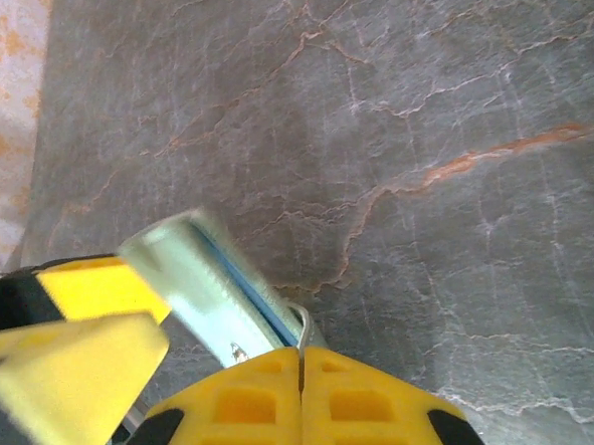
Input: Estimate how far from the lens the point at (220, 194) is.
[A] 346mm
[B] 162mm
[C] 111mm
[D] 237mm
Output: D
Input: For my depth test, please say which of the point at (262, 412) and the point at (85, 204) is the farther object.
[A] the point at (262, 412)
[B] the point at (85, 204)
Output: B
Input: Compute the depth of the point at (75, 431) in camera coordinates.
[A] 155mm
[B] 96mm
Output: B
Input: How far is the point at (168, 277) from me, looking through this camera?
[A] 115mm
[B] 23mm
[C] 67mm
[D] 39mm
Output: A
Input: In this image, which is closer: the point at (462, 320) or the point at (384, 283)?
[A] the point at (462, 320)
[B] the point at (384, 283)
Output: A
Input: distance the point at (85, 204) and the point at (75, 431)
[A] 322mm
[B] 704mm
[C] 147mm
Output: A
Input: Between the point at (462, 320) and the point at (168, 277), how far is it?
[A] 63mm
[B] 101mm
[C] 39mm
Output: B
